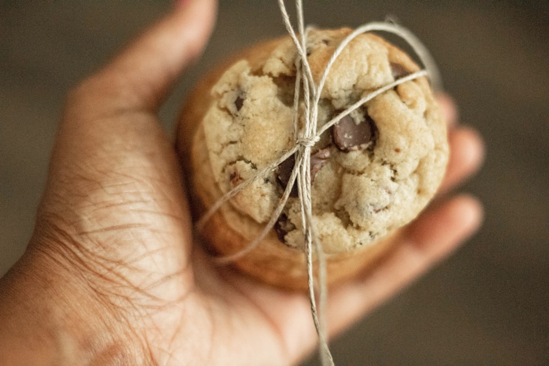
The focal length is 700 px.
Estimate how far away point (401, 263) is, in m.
0.278
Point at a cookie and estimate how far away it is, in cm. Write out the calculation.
Pixel: (341, 159)
Edge pixels: (190, 184), (442, 122)
Size in the image = sqrt((442 - 190)^2 + (184 - 122)^2) = 260 px
Physical size ≈ 7.2 cm
Depth = focal length * physical size / size in the image = 700 * 7.2 / 260 = 19.4 cm
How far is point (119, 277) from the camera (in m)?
0.205
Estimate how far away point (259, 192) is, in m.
0.191
